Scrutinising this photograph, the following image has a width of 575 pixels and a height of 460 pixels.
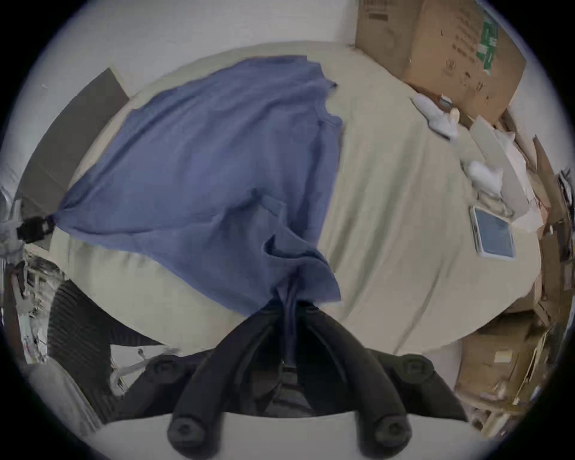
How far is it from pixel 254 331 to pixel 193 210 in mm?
141

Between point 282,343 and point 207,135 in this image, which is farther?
point 207,135

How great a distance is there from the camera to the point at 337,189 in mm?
175

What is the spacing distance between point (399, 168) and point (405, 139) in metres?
0.070

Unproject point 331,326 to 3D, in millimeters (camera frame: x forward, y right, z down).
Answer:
(72, 21, 47)

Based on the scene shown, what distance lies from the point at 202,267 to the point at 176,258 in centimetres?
3.2

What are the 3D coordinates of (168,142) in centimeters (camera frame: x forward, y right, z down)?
(17.2, -16.1, -11.8)

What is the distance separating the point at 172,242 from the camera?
0.148m

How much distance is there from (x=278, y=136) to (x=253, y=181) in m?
0.064

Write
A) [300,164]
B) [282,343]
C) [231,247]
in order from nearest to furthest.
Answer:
[282,343] < [231,247] < [300,164]

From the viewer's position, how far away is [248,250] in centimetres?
15.0

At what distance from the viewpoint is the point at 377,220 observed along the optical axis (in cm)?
16.3

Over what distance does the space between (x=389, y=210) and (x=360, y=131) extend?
0.119 metres

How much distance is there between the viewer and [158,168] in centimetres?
16.6

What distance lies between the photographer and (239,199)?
0.527 ft

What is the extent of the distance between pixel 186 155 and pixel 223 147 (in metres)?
0.050

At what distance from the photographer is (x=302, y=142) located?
17.8 cm

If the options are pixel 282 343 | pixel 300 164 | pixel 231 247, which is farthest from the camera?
pixel 300 164

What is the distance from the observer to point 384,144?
0.187 metres

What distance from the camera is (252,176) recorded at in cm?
16.5

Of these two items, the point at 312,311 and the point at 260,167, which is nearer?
the point at 312,311

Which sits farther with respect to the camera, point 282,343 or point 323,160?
point 323,160

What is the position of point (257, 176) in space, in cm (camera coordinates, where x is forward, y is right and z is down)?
(16.5, -3.0, -5.5)
